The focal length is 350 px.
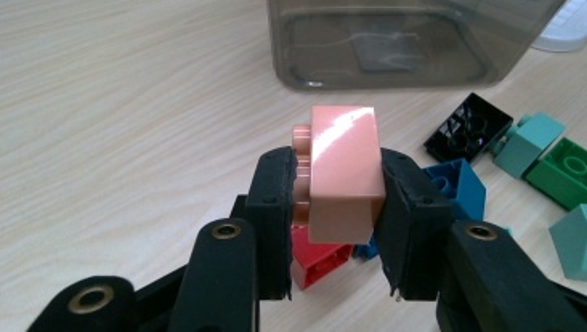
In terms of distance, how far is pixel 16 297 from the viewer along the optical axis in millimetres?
182

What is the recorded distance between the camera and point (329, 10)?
0.709 feet

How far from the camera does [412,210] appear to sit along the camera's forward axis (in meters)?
0.073

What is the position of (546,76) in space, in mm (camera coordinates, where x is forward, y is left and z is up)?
(298, -223, 79)

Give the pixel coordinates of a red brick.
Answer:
(324,257)

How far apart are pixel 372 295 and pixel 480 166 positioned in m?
0.123

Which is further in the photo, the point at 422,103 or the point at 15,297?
the point at 422,103

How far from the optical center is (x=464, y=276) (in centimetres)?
6.4

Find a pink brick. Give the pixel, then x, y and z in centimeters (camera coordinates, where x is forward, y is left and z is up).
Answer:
(344,170), at (9.6, -1.4, -0.1)

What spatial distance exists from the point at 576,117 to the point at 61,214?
37.3 centimetres

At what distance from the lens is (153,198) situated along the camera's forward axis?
218mm

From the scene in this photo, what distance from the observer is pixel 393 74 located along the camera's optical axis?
0.266 meters

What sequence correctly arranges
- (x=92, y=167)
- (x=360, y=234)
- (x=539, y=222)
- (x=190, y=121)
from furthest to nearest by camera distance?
(x=190, y=121) > (x=92, y=167) > (x=539, y=222) > (x=360, y=234)

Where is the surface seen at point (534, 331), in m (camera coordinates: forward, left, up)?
(0.047, -0.034, -0.023)

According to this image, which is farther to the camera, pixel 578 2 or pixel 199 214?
pixel 578 2

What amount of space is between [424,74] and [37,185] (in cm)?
28.0

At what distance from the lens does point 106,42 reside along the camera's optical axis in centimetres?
31.5

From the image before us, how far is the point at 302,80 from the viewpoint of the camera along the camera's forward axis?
10.49 inches

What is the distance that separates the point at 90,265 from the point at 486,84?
0.309 meters
